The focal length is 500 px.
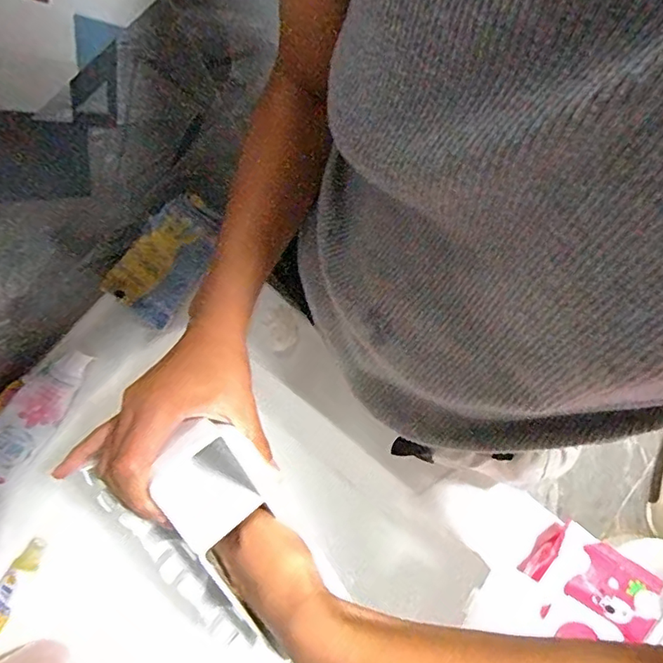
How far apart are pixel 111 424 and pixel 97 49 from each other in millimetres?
264

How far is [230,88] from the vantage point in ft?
1.589

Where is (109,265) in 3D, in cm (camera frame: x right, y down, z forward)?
(-22.2, -6.9, 53.5)

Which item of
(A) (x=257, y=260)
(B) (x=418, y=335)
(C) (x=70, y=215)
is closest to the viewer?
(B) (x=418, y=335)

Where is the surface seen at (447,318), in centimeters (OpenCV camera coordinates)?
(6.7, -0.8, 28.3)

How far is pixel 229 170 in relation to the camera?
0.552 meters

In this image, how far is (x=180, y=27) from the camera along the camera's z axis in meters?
0.404

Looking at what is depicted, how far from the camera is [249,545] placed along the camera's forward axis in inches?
12.99

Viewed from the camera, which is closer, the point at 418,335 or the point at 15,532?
the point at 418,335

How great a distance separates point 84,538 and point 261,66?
19.76 inches

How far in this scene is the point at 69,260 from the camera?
495 mm

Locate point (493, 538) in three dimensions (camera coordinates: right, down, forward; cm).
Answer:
(15.5, 19.5, 47.5)

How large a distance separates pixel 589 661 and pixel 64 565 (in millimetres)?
490

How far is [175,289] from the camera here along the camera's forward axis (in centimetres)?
53.1

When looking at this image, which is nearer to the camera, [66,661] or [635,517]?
[66,661]

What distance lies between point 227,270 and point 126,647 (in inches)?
15.60

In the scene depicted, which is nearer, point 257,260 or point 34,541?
point 257,260

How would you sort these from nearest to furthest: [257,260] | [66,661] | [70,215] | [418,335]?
[418,335] < [257,260] < [70,215] < [66,661]

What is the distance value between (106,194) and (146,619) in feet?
1.359

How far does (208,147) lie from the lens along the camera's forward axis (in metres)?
0.516

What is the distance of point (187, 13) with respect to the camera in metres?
0.400

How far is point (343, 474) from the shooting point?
0.590 meters

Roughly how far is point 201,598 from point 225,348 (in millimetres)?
205
